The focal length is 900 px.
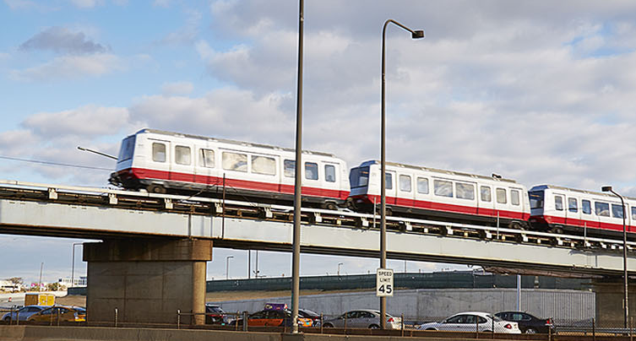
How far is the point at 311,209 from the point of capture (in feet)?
144

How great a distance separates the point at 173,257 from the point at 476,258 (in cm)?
1730

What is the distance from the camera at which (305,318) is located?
43.5m

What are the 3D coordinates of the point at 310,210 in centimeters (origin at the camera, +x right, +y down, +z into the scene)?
(-33, 188, 4265)

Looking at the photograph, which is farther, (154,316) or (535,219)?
(535,219)

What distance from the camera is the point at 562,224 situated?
5829 centimetres

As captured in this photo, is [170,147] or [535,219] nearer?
[170,147]

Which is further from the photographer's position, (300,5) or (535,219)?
(535,219)

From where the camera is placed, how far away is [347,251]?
49.2 metres

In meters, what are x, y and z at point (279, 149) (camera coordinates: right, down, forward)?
(-1.93, -1.05, 46.32)

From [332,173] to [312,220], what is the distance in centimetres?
370

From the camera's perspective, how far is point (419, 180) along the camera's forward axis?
50598mm

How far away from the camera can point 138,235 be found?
1610 inches

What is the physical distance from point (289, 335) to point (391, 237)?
22.2 m

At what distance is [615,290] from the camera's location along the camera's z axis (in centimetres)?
6475

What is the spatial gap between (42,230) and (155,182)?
5.27m

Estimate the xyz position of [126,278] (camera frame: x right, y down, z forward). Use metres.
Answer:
(-9.16, 5.23, 44.76)

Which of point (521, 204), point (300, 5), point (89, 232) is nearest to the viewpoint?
point (300, 5)

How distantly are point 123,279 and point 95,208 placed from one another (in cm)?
674

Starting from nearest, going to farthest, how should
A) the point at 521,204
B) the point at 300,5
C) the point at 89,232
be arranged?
1. the point at 300,5
2. the point at 89,232
3. the point at 521,204

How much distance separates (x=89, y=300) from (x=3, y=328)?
38.4ft

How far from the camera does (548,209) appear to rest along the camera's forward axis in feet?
189

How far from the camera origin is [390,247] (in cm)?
4697
